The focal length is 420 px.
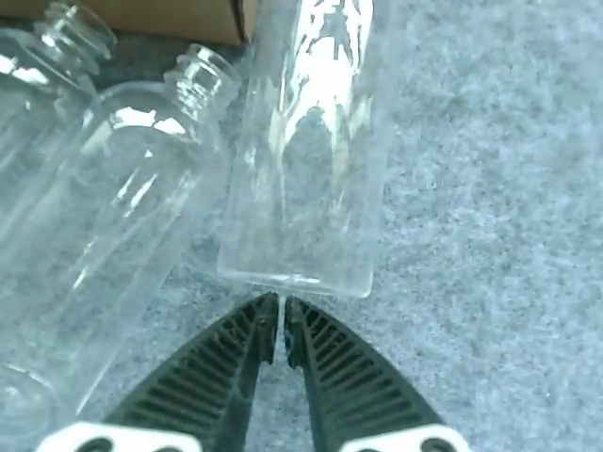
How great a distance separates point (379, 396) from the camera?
0.088 metres

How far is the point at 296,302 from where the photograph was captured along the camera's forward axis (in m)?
0.120

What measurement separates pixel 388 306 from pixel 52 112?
12.5cm

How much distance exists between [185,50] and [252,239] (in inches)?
2.73

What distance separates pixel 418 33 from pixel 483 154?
4.8cm

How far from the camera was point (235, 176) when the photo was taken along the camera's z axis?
0.140m

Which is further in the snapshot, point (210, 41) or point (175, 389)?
point (210, 41)

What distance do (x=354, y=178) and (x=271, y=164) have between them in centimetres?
2.8

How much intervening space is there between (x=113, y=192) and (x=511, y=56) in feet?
0.468

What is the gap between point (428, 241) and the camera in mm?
139

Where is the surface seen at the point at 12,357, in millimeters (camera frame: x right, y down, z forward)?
(-92, 40, 130)

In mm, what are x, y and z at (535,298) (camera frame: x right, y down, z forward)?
(72, 23, 137)

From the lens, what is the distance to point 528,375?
134 millimetres

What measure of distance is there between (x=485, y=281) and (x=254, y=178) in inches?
3.24

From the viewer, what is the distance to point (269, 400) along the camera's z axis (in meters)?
0.130

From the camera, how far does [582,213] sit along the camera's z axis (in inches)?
5.56

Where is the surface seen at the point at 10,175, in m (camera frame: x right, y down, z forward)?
(-0.097, -0.016, 0.137)

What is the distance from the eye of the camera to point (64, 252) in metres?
0.135

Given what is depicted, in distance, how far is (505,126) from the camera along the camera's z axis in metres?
0.145

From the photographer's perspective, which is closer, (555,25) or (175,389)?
(175,389)
